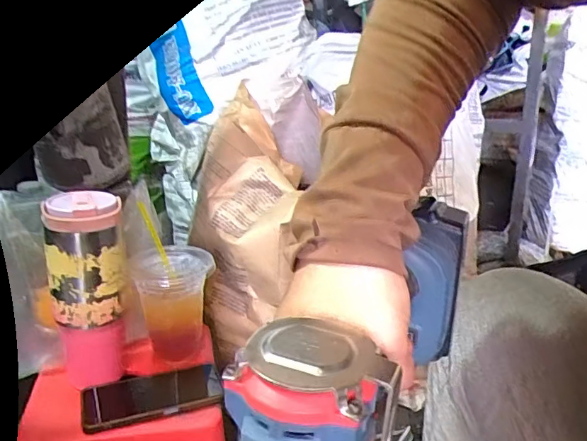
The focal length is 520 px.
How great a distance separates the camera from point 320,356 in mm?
199

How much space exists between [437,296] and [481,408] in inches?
6.72

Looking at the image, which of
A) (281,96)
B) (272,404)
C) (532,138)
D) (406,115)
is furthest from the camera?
(532,138)

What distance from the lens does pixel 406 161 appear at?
26.9cm

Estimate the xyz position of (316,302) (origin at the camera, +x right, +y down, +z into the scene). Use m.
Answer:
(0.011, 0.039, 0.248)

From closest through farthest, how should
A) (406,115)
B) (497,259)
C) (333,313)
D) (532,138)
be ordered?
(333,313)
(406,115)
(497,259)
(532,138)

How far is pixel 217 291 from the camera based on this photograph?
89.7 centimetres

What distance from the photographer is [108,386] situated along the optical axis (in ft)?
2.05

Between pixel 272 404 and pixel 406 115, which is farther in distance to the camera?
pixel 406 115

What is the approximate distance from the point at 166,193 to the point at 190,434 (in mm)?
753

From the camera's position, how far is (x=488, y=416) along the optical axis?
43.7 cm

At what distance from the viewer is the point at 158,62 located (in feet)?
3.30

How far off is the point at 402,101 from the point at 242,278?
61.4 centimetres

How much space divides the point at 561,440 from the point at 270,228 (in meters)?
0.50

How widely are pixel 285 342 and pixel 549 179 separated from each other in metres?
1.66

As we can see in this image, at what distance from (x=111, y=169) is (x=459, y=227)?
46.9cm

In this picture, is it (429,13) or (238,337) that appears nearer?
(429,13)

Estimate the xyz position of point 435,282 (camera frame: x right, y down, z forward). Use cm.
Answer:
(9.0, 3.9, 32.7)

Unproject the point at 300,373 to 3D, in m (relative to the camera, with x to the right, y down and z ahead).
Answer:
(0.003, 0.056, 0.190)

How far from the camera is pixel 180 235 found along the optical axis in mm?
1212

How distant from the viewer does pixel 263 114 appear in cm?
101.3

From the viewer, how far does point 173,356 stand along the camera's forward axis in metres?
0.69
